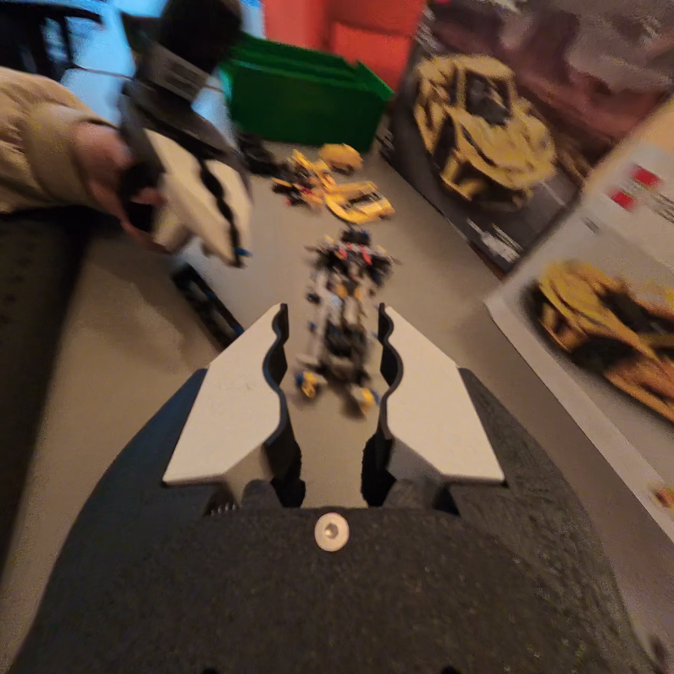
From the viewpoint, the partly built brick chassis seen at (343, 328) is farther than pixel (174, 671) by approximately 21.7 cm.
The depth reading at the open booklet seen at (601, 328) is 25.8 cm.
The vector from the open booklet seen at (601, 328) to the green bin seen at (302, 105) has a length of 54.4 cm.
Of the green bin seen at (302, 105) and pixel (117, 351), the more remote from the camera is the green bin seen at (302, 105).
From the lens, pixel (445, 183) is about 47.0 cm away.
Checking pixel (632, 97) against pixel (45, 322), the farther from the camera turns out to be pixel (632, 97).
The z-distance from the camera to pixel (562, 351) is 28.9 cm.
